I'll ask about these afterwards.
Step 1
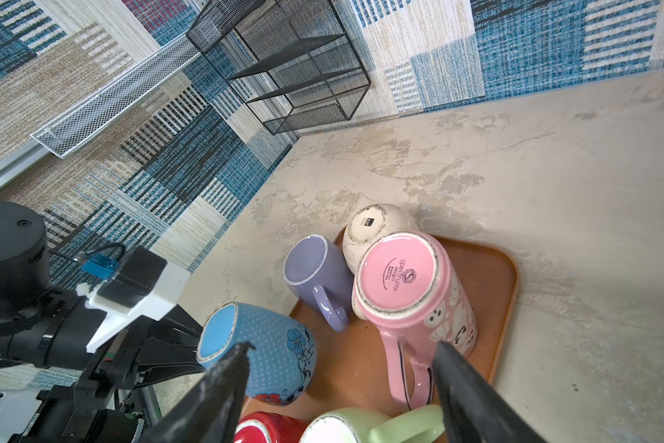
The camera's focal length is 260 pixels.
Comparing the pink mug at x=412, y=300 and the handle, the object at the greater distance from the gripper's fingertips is the handle.
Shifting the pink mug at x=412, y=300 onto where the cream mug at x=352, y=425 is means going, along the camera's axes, 1.8in left, 3.0in down and 0.6in back.
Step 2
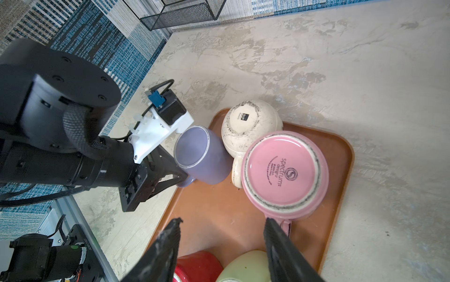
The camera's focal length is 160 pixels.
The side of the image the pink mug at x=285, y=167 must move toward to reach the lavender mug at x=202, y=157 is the left.
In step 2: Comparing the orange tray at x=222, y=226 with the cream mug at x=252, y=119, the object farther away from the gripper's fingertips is the orange tray.
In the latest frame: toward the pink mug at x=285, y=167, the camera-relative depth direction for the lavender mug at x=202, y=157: closer
